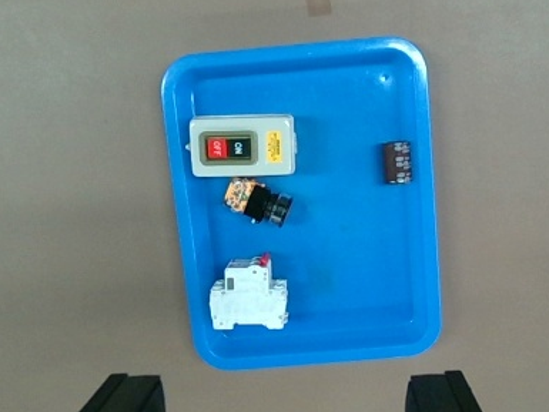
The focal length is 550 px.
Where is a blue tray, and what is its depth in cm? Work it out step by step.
Location: (352, 251)
Opposite edges: (290, 46), (318, 362)
Apparent size = sqrt((318 - 290)^2 + (362 - 46)^2) = 317 px
Physical size: about 33.2 cm
Distance = focal length * physical size / apparent size = 550 * 33.2 / 317 = 57.6 cm
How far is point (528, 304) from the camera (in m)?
0.612
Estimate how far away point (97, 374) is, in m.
0.627
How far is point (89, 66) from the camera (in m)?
0.571
